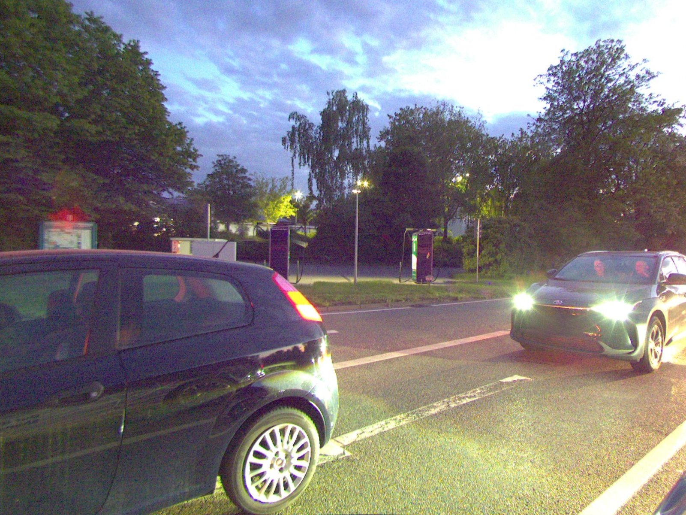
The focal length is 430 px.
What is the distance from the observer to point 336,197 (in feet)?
114

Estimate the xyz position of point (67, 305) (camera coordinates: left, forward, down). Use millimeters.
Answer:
(1325, 2126, 222)

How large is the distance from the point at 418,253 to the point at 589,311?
12991mm

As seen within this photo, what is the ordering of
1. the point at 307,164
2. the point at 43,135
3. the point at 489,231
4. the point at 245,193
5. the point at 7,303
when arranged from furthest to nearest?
the point at 245,193
the point at 307,164
the point at 489,231
the point at 43,135
the point at 7,303

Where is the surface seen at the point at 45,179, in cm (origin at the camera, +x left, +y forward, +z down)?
(1157, 1718, -292)

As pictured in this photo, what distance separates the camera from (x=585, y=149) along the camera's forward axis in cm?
2944

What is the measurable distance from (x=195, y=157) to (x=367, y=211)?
15.8 meters

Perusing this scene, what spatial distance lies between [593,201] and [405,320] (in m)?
26.0

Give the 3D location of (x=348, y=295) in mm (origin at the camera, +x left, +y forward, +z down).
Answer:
(-199, 13155, 1135)

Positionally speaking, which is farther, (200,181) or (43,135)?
(200,181)

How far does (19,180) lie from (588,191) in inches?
1323

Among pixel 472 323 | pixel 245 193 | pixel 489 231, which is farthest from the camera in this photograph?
pixel 245 193

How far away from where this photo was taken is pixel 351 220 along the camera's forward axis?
3514cm

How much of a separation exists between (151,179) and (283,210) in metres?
53.7

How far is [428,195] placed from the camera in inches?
1447

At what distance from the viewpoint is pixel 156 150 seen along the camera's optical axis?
802 inches

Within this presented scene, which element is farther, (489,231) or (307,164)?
(307,164)

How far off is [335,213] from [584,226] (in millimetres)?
18785

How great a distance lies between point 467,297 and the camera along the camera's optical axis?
1390 centimetres

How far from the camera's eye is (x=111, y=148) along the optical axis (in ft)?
66.5

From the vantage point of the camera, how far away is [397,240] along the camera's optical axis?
3627 centimetres

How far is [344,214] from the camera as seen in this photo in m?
33.2

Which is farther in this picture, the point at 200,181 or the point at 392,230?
the point at 200,181
